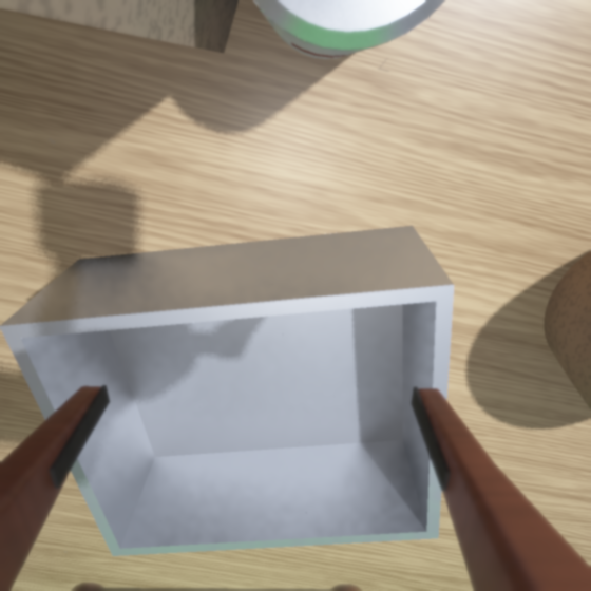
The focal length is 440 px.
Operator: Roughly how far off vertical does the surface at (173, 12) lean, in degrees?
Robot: 0 deg
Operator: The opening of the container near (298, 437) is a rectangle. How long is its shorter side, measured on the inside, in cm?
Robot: 16.0 cm
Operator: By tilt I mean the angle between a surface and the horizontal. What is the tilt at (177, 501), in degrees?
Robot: 90 deg
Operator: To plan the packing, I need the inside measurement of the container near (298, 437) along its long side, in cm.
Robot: 19.3 cm
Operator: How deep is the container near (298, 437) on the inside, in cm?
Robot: 7.4 cm
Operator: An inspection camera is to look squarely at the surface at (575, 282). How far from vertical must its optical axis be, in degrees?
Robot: 84 deg
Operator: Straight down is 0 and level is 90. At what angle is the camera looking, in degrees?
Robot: 27 deg
